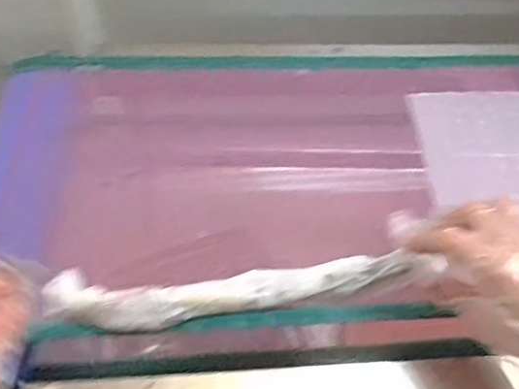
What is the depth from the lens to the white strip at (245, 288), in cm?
42.5
